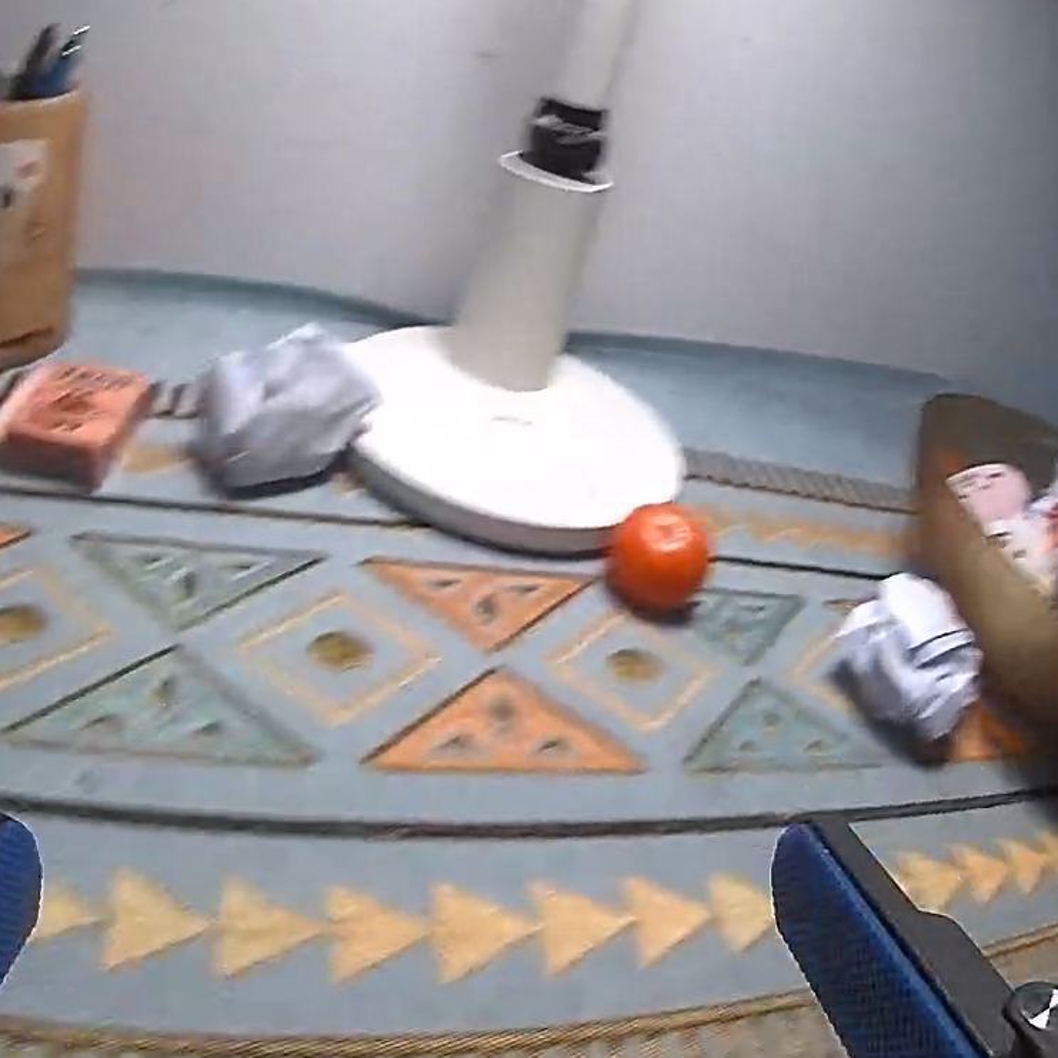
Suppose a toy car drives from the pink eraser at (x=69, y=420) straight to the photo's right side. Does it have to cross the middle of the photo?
Yes.

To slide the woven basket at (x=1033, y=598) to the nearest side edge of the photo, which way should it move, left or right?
Right.

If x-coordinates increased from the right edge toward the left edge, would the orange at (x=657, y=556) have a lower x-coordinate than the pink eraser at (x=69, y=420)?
Yes.

